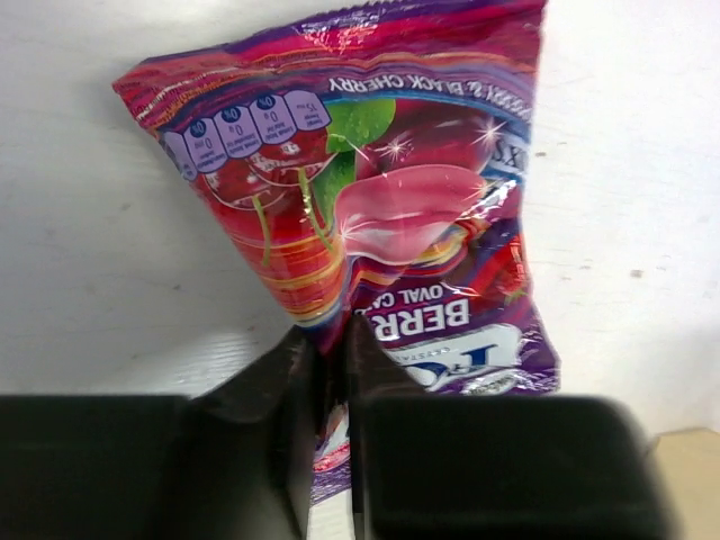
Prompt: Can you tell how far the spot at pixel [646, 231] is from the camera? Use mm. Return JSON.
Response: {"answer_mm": 270}

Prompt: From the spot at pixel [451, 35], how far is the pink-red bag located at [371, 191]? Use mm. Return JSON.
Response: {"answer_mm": 52}

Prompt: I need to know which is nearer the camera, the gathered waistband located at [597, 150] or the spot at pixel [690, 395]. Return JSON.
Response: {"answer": null}

